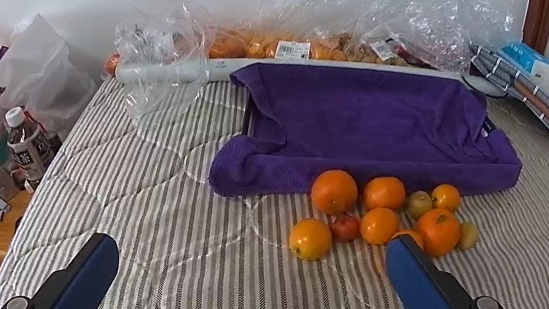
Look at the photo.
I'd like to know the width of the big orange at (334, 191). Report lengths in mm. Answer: 42 mm
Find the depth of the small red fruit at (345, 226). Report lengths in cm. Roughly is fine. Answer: 26 cm
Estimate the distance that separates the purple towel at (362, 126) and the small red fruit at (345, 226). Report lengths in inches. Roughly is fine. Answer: 7 in
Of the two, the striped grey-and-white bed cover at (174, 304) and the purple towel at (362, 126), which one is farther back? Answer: the purple towel
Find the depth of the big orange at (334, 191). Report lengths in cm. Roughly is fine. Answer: 27 cm
